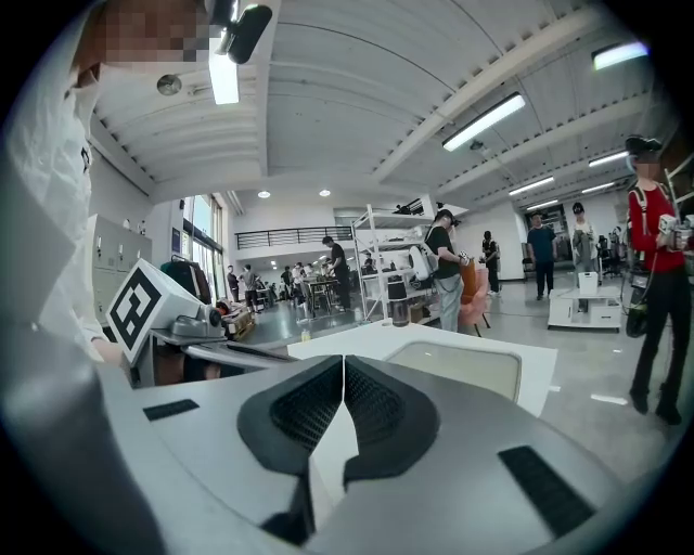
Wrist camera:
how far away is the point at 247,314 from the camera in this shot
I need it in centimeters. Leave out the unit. 311.2
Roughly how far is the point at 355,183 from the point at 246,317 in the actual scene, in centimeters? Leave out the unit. 336.0
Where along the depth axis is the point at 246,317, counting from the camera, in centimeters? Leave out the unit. 302.3
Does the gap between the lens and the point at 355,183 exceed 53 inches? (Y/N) Y
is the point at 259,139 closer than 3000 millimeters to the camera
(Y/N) Y
